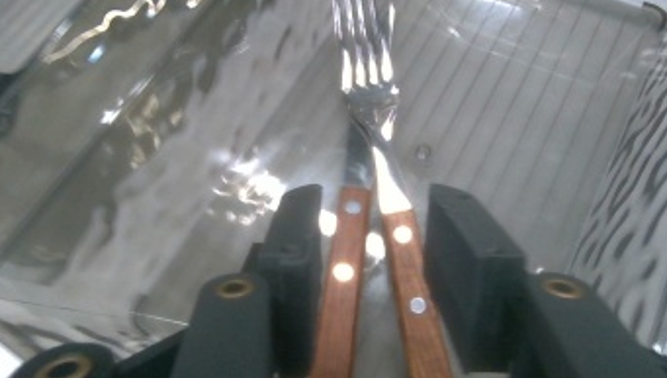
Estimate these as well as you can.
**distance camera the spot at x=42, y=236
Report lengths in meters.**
roughly 0.119 meters

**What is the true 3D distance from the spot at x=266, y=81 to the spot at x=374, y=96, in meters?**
roughly 0.052 meters

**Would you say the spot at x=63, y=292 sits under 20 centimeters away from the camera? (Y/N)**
Y

